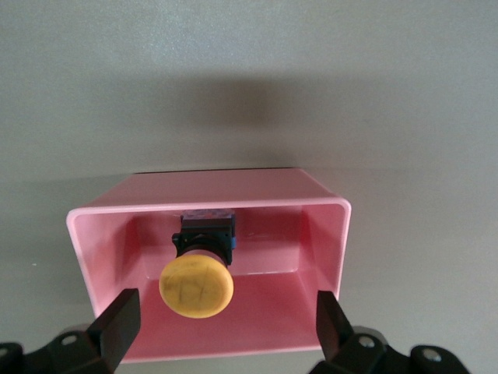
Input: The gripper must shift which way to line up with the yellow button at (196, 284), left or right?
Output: Hmm, left.
